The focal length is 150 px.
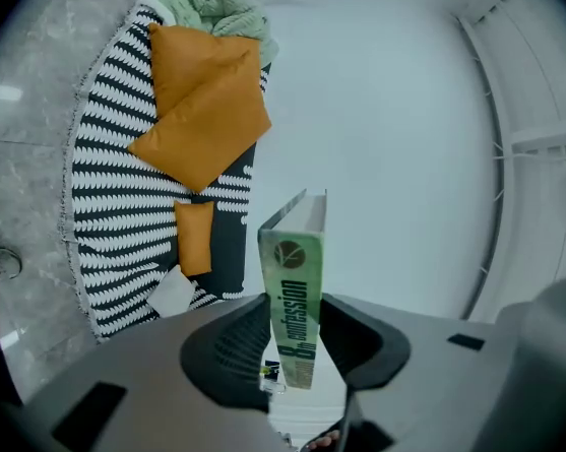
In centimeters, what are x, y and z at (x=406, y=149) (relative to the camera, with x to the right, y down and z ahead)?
(60.8, -37.8, 57.1)

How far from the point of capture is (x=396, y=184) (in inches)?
23.78

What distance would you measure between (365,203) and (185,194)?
0.84 meters

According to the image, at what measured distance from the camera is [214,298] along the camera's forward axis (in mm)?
819

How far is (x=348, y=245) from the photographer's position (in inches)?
26.49

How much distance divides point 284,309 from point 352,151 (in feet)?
2.46

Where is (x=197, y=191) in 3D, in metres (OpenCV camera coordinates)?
(-0.412, -0.163, 0.686)

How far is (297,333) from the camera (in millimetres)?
110

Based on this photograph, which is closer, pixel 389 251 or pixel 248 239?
pixel 389 251

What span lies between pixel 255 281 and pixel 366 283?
605 mm

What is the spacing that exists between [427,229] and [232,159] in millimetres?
1040

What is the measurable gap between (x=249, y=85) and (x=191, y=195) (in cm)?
55.6

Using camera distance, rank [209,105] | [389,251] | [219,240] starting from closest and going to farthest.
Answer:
1. [209,105]
2. [389,251]
3. [219,240]

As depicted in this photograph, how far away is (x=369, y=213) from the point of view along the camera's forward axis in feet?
2.11

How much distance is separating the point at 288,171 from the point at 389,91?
2.371 ft

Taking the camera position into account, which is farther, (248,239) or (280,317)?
(248,239)

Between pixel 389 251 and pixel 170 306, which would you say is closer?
pixel 170 306

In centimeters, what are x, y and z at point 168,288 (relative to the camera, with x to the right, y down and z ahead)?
(-47.5, 26.0, 53.7)

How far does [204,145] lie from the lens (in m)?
0.52

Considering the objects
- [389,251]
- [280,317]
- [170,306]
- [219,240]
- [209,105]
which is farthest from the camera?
[219,240]

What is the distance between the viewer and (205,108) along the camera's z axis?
407 mm

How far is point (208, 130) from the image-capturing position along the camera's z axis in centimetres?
48.0

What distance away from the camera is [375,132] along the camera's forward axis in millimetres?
589
